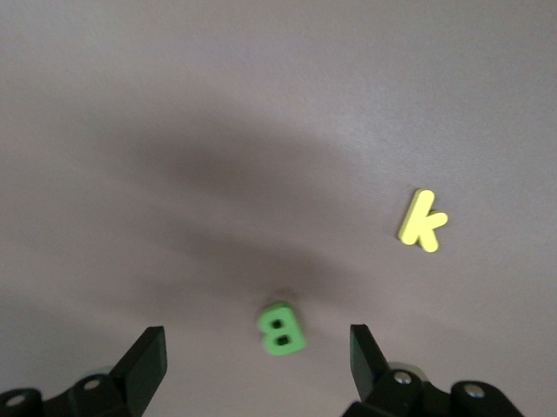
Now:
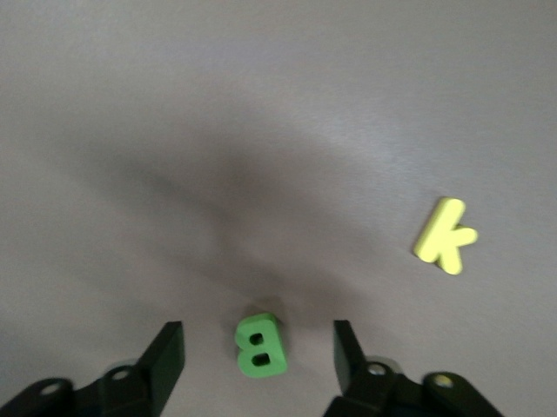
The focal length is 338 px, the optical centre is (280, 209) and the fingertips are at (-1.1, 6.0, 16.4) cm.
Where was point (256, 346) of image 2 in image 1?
[276, 329]
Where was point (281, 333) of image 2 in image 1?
[297, 316]
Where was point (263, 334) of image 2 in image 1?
[282, 320]
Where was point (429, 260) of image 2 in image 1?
[411, 242]
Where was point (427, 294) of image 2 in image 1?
[413, 270]
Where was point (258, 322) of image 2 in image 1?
[276, 310]
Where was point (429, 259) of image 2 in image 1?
[411, 241]
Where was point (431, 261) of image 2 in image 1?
[412, 243]
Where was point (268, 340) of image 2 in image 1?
[287, 324]
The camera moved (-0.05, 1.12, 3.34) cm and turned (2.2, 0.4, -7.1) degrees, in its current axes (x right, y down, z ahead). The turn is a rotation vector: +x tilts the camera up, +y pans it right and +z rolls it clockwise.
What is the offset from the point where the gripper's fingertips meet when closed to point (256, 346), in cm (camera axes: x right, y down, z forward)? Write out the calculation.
Same point in image 1: (276, 329)
Lens distortion: small
Without the rotation = (276, 329) rotated by (-2.2, -0.4, 7.1) degrees = (258, 342)
Shift in y = 342 − 346 = -4 px, too small to triangulate
Depth ≈ 16.8 cm
Right of the camera = (x − centre x) × depth ÷ focal length = (256 − 280) × 16.8 ÷ 338 = -1.2 cm
Down from the camera = (y − centre y) × depth ÷ focal length = (346 − 209) × 16.8 ÷ 338 = 6.8 cm
Offset = (right, down, depth) − fingertips = (-1.2, 6.8, 16.8) − (-1.1, 6.0, 16.4) = (-0.1, 0.8, 0.4) cm
Between the fingers? yes
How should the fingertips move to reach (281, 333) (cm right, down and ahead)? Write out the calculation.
Same point in image 1: (297, 316)
Lens distortion: small
Without the rotation = (297, 316) rotated by (-2.2, -0.4, 7.1) degrees = (281, 332)
Shift in y = 332 − 333 = -1 px, too small to triangulate
Depth ≈ 17.6 cm
Right of the camera = (x − centre x) × depth ÷ focal length = (281 − 280) × 17.6 ÷ 338 = 0.1 cm
Down from the camera = (y − centre y) × depth ÷ focal length = (333 − 209) × 17.6 ÷ 338 = 6.5 cm
Offset = (right, down, depth) − fingertips = (0.1, 6.5, 17.6) − (-1.1, 6.0, 16.4) = (1.2, 0.5, 1.2) cm
Between the fingers? maybe
